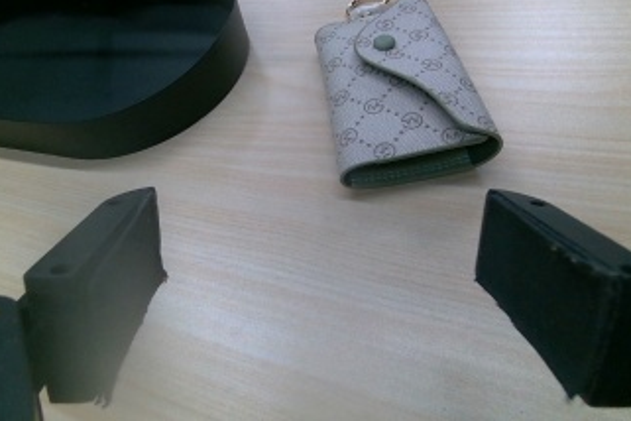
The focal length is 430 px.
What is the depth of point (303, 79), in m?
0.24
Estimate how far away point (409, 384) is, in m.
0.14
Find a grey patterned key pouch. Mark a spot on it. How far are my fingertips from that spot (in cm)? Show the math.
Where the fingertips would meet: pixel (314, 209), depth ≈ 11.2 cm
Grey patterned key pouch: pixel (415, 132), depth ≈ 17.4 cm
Forward = object depth - fingertip depth = 17.4 - 11.2 = 6.2 cm
Right of the fingertips ≈ 4.6 cm
Down from the fingertips ≈ -2.8 cm
Straight-line distance = √(forward² + right² + down²) = √(6.2² + 4.6² + (-2.8)²) = 8.2 cm
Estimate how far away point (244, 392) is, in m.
0.15
